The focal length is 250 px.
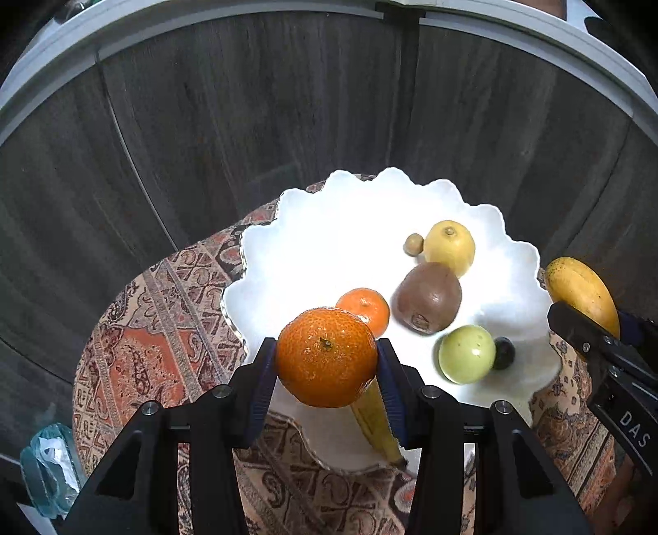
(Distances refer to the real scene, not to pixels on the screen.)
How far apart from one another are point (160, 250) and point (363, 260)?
0.286 metres

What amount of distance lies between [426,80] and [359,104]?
0.128m

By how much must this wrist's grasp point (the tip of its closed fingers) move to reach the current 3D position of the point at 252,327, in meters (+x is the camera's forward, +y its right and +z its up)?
(0.039, -0.051, 0.001)

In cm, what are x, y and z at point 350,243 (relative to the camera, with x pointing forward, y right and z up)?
(25.8, 2.6, 3.7)

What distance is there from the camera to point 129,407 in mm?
167

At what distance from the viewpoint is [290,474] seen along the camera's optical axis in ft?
0.492

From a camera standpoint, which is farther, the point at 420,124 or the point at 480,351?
the point at 420,124

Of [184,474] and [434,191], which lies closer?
[184,474]

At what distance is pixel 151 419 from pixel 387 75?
51.2cm

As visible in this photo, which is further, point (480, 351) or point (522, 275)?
point (522, 275)

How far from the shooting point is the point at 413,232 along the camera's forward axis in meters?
0.264

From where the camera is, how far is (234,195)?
338 mm

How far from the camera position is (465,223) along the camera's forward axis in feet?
0.795

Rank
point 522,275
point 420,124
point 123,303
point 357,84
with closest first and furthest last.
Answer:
point 522,275 < point 123,303 < point 357,84 < point 420,124

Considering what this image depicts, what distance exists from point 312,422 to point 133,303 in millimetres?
252

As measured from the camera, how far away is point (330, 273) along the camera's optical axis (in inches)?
9.58

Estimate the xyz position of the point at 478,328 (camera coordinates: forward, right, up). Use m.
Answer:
(0.168, 0.118, -0.038)

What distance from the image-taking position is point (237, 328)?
159mm

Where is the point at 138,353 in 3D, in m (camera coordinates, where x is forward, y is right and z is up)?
(0.202, -0.195, -0.077)

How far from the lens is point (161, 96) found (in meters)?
0.177

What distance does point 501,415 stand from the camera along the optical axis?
57mm

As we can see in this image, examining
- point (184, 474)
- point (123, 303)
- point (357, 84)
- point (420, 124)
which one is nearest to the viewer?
point (184, 474)

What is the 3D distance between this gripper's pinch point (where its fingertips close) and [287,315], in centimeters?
8.1

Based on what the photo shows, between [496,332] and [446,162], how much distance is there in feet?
1.026

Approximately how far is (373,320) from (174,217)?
0.290m

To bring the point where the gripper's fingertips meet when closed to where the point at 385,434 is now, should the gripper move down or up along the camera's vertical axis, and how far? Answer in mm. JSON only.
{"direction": "down", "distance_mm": 53}

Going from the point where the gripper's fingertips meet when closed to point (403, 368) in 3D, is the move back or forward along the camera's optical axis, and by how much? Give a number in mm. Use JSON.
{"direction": "back", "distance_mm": 42}
